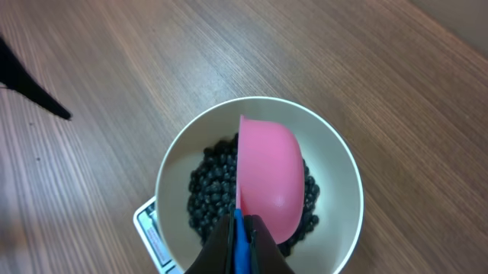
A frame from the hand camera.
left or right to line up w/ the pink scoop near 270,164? Right
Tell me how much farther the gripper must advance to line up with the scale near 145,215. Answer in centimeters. 15.5 cm
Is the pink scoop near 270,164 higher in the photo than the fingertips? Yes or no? Yes
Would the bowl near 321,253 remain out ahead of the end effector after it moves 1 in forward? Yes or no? Yes
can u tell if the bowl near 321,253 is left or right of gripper Right
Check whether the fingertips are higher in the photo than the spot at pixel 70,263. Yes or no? Yes
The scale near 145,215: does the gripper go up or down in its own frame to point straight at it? Down
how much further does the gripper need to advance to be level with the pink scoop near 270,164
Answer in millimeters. 35 mm
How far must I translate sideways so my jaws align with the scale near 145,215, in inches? 4.6 in to the left
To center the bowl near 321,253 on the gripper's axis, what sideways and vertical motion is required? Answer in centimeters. 6.8 cm to the right, then 10.7 cm down
